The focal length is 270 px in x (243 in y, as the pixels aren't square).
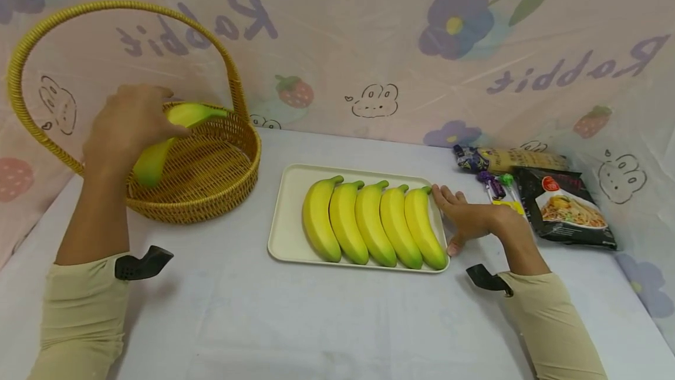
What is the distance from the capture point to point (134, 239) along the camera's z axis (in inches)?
16.71

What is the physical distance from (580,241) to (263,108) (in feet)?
2.181

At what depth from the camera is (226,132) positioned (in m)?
0.555

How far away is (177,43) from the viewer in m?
0.426

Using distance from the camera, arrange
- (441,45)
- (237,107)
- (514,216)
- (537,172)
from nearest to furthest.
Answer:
(514,216) < (441,45) < (237,107) < (537,172)

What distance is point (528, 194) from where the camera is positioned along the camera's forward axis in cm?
56.4

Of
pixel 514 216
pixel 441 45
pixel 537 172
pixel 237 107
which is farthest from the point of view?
pixel 537 172

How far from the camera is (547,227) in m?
0.501

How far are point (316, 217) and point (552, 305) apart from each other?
33.7 cm

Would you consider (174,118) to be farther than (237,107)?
No

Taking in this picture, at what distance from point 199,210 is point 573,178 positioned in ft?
2.378

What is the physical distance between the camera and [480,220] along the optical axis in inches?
15.63

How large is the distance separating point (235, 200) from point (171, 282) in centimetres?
16.0

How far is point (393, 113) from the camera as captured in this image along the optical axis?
1.858ft

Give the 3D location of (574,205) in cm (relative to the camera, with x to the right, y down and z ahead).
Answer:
(44.2, 3.2, 51.6)

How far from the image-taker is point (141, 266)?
0.944ft

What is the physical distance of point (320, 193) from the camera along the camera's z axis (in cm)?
47.1

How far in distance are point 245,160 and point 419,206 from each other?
1.122 ft

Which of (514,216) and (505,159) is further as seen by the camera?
(505,159)

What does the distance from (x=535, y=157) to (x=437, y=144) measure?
8.33 inches

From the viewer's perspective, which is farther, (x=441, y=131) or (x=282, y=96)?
(x=441, y=131)

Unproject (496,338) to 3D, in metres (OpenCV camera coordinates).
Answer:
(0.235, 0.244, 0.401)

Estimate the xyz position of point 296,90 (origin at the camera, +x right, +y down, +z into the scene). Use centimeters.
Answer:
(-7.6, -20.5, 51.7)
